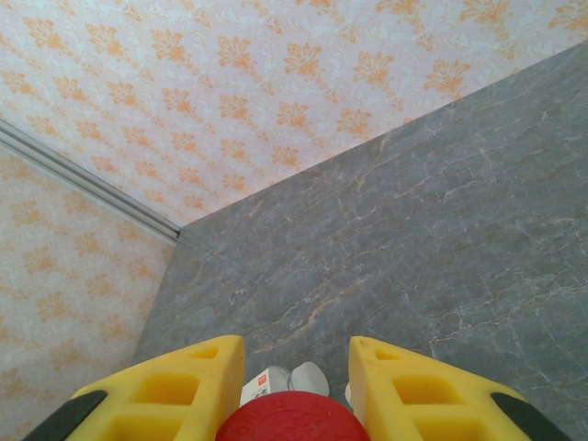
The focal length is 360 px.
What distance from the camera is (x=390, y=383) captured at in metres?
0.07

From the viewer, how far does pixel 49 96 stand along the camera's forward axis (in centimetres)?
61.5

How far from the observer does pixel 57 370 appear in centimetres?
66.9

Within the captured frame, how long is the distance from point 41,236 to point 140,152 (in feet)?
0.85

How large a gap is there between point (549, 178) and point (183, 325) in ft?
1.90

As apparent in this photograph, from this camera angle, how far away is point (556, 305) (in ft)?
0.93

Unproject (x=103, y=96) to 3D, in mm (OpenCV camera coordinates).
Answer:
(-324, -201, 594)

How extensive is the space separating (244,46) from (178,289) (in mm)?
474

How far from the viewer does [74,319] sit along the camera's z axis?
714mm

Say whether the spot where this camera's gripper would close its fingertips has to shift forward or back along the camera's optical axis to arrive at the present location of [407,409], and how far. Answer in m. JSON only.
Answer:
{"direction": "back", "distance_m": 0.035}

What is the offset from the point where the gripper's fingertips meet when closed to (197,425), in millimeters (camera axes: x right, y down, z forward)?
(-16, -3, -39)

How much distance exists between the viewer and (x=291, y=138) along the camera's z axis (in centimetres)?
59.7

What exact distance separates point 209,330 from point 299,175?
29.9 centimetres

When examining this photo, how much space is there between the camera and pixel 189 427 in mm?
54

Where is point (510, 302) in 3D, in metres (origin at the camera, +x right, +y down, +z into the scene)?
(0.182, 0.073, 0.305)

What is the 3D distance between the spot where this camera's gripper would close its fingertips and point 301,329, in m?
0.37

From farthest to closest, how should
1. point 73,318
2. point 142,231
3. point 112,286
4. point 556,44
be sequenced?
point 142,231
point 112,286
point 73,318
point 556,44

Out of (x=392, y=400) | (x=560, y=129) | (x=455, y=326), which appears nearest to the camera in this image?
(x=392, y=400)

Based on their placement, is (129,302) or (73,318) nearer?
(73,318)

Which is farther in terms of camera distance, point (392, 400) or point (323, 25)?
point (323, 25)

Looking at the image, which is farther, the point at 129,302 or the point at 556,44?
the point at 129,302

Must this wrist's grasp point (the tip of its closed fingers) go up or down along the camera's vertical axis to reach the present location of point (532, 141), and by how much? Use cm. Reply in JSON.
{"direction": "up", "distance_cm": 11.5}

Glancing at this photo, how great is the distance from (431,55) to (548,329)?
0.33 metres

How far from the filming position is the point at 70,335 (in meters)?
0.70

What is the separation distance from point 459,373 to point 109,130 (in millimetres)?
727

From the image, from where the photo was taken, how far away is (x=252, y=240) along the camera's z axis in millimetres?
631

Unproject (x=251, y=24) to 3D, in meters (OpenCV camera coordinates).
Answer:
(-0.059, -0.244, 0.450)
